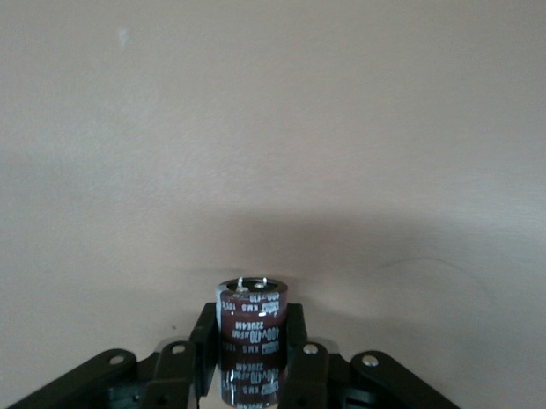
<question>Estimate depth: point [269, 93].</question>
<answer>Point [269, 93] sits about 178 mm away.</answer>
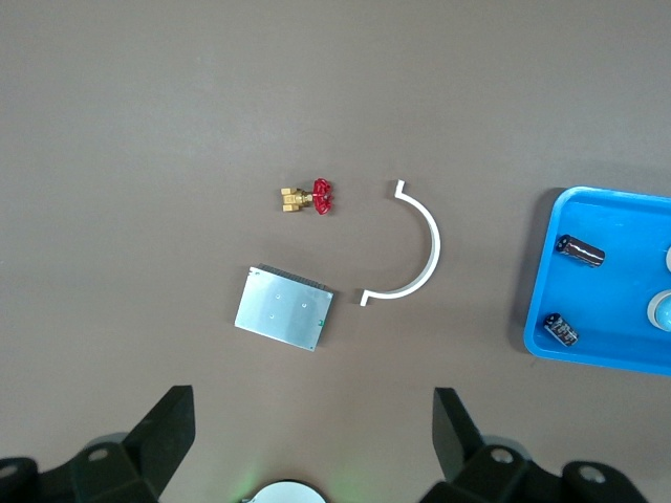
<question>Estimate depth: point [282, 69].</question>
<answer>Point [282, 69] sits about 593 mm away.</answer>
